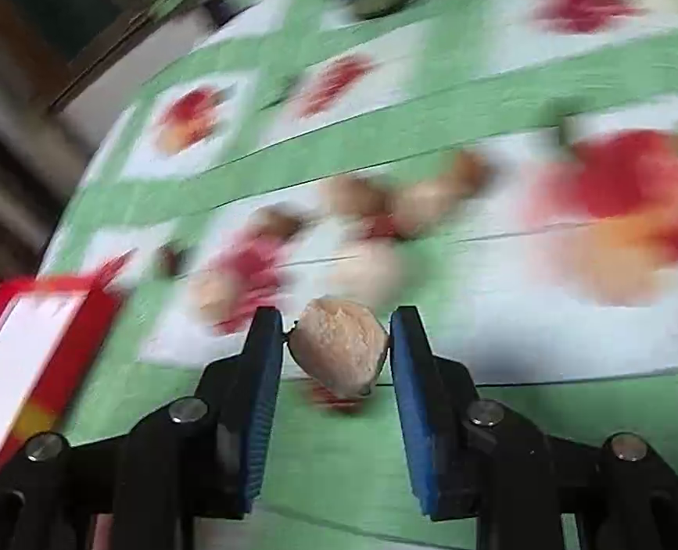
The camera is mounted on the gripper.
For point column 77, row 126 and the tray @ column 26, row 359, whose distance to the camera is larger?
point column 77, row 126
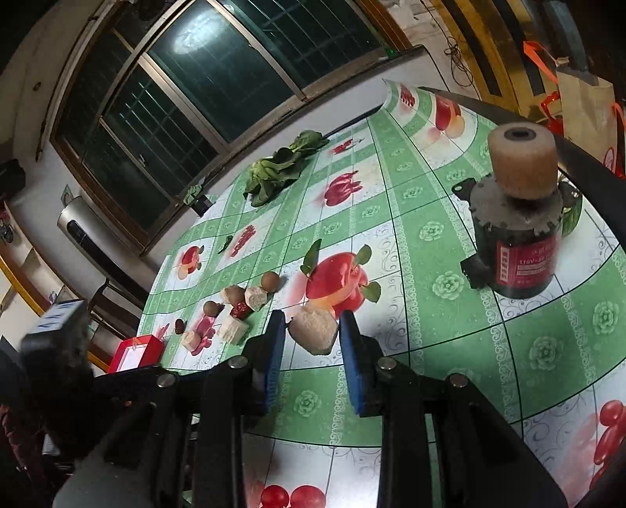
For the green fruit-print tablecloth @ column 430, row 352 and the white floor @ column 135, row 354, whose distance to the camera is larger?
white floor
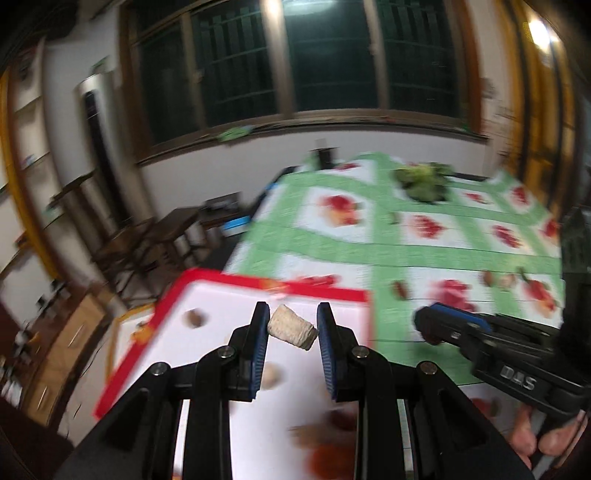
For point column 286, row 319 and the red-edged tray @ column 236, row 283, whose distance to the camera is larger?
red-edged tray @ column 236, row 283
